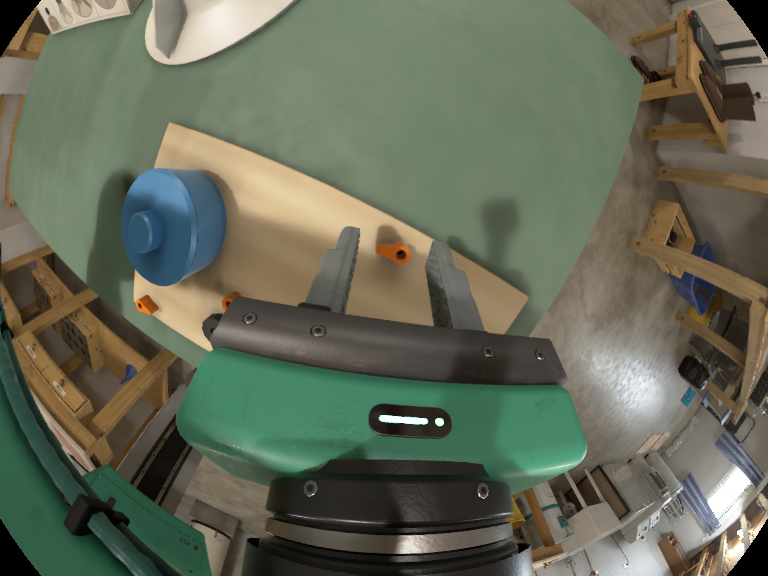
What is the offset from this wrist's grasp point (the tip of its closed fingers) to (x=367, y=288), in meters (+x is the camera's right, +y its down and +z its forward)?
(-0.020, 0.025, 0.063)

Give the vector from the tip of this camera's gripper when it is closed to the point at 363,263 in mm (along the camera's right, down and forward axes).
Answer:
(-23, 5, 56)

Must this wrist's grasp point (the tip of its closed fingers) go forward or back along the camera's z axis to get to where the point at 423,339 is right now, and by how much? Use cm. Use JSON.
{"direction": "back", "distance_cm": 8.6}

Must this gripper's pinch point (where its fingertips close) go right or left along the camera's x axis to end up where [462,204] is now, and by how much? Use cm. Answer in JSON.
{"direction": "right", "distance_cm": 5.9}

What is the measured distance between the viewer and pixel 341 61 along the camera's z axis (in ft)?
0.547

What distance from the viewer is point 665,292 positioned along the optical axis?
1.190 metres

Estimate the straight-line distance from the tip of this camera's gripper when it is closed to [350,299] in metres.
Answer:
0.082

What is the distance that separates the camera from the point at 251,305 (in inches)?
2.95

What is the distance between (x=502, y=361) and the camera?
0.074 m

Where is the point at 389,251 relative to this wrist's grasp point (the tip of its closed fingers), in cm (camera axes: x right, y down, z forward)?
(-0.2, -0.3, 3.6)

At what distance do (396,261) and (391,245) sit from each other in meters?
0.014

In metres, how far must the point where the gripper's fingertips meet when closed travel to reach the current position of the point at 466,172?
0.102

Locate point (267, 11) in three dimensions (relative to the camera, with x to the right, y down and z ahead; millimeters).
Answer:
(-105, -248, 133)

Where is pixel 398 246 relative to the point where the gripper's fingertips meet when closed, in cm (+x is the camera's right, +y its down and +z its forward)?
(0.5, -0.6, 3.5)

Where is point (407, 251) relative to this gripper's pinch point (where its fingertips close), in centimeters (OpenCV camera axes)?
(1.1, -0.3, 3.7)

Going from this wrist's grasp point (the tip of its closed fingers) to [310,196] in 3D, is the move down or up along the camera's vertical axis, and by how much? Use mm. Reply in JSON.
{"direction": "up", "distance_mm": 48}

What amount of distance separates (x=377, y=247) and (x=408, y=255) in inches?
0.94

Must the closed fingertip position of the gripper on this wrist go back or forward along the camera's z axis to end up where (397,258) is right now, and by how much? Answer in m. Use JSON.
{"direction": "forward", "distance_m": 0.039}

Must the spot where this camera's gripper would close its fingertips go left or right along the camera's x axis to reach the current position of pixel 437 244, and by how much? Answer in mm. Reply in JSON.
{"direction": "right", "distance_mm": 25}

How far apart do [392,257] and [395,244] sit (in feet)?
0.042
